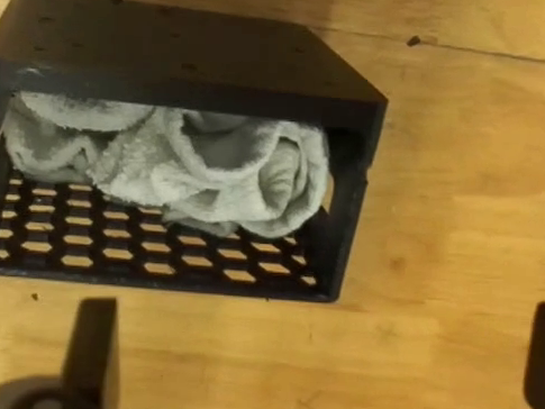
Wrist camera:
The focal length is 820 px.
Prompt: Can the camera see the black box right now?
Response: Yes

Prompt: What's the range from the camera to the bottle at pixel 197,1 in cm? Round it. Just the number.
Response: Not in frame

